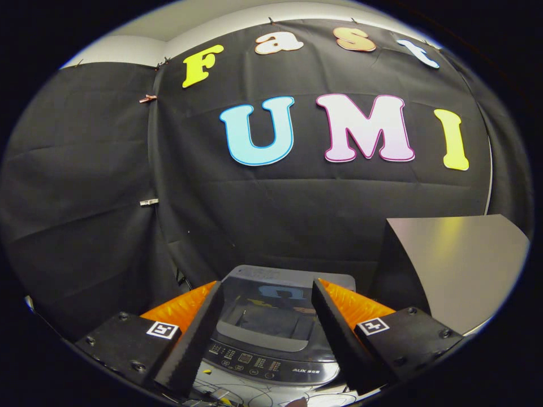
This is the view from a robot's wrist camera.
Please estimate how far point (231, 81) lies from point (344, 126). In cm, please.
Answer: approx. 55.8 centimetres
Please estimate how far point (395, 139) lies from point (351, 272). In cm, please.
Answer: approx. 62.1 centimetres
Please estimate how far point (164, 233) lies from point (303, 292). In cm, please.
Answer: approx. 98.7 centimetres
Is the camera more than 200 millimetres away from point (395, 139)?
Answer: yes
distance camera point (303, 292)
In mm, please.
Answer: approx. 462 millimetres
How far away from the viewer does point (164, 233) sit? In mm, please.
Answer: approx. 1051 millimetres
